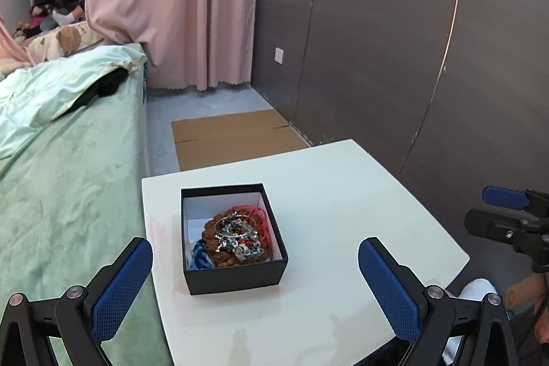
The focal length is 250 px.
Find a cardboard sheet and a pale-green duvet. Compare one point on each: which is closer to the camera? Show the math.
Cardboard sheet: at (226, 139), depth ≈ 131.3 cm
Pale-green duvet: at (55, 207), depth ≈ 30.9 cm
Depths: 30.9 < 131.3
Answer: pale-green duvet
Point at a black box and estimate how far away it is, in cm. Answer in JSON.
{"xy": [199, 204], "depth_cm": 31.5}
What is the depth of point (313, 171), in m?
0.437
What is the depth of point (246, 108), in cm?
162.7
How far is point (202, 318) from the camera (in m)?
0.225
